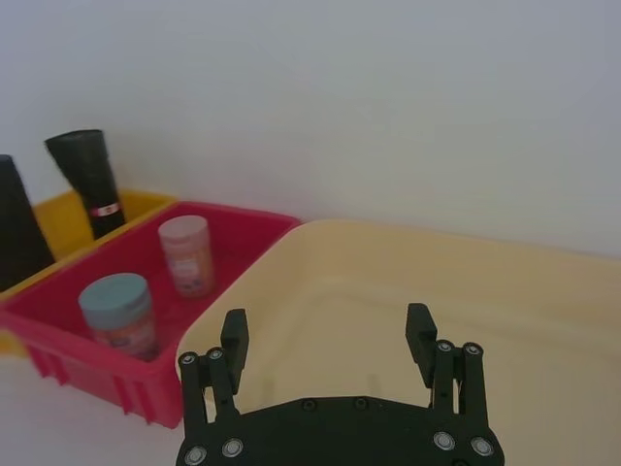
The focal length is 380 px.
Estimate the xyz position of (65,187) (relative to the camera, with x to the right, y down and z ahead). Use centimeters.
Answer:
(-38.6, -7.1, 59.2)

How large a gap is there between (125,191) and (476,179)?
450 millimetres

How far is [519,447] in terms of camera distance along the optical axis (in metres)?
0.259

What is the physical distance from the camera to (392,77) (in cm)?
34.5

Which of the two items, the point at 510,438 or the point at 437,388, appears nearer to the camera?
the point at 437,388

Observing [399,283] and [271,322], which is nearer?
[271,322]

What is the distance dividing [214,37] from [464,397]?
0.401 m

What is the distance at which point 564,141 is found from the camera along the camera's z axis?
0.313 metres

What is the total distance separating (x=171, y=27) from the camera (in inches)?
16.08

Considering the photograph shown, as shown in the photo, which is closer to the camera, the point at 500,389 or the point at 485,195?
the point at 500,389

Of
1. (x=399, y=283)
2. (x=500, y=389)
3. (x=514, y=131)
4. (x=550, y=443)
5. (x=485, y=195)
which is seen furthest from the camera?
(x=399, y=283)

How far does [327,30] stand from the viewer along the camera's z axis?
0.349 m

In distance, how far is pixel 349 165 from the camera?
402 mm

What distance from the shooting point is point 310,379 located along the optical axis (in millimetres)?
323

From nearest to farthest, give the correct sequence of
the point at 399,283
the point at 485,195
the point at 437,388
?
the point at 437,388 → the point at 485,195 → the point at 399,283

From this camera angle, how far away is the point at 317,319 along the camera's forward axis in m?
0.383

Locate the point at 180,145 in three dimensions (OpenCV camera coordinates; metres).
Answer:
(-0.163, -0.109, 0.472)

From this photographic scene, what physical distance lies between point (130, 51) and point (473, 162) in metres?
0.400

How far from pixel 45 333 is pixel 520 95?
415 millimetres

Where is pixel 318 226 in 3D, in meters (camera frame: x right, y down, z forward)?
(0.007, -0.007, 0.408)

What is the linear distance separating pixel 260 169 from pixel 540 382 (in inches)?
13.50

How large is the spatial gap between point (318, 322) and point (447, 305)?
133 mm

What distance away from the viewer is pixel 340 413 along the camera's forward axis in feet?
0.357
